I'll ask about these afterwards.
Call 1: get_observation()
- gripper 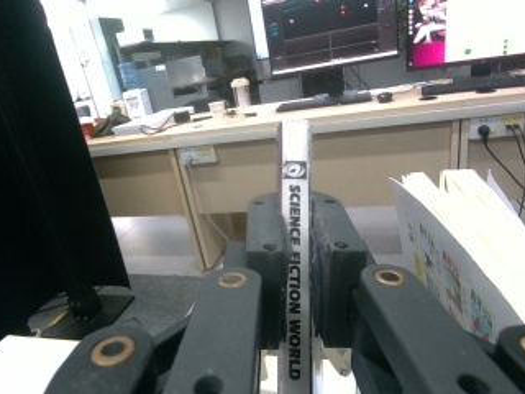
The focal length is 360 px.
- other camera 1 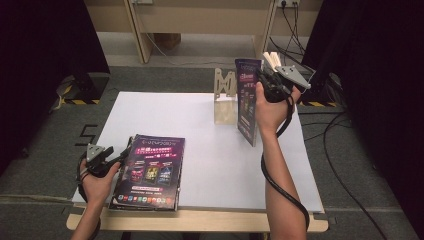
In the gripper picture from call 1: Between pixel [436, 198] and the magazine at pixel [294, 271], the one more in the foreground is the magazine at pixel [294, 271].
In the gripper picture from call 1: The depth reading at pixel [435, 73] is 173.7 cm.
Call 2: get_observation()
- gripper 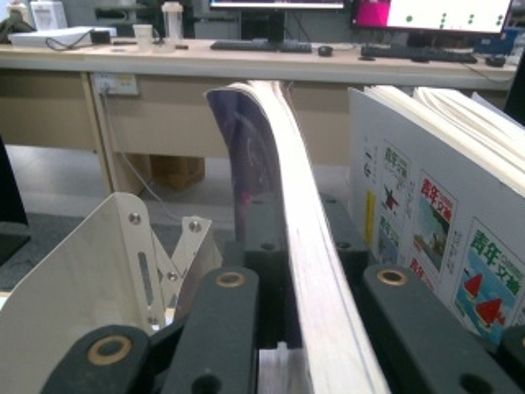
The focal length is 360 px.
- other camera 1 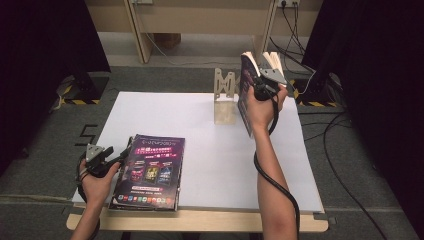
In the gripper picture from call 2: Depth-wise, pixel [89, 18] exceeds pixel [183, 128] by 281.3 cm.
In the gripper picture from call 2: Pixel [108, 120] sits 150.1 cm from the camera.
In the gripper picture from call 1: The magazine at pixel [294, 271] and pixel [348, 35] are 176.0 cm apart.
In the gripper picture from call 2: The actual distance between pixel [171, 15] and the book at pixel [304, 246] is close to 168.3 cm.
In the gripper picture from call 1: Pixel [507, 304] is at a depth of 12.5 cm.
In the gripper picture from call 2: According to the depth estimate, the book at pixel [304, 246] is 7.5 cm from the camera.
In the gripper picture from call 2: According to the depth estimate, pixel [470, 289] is 10.9 cm from the camera.
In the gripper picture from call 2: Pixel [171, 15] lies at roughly 151.2 cm from the camera.
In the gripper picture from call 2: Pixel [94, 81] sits 140.0 cm from the camera.
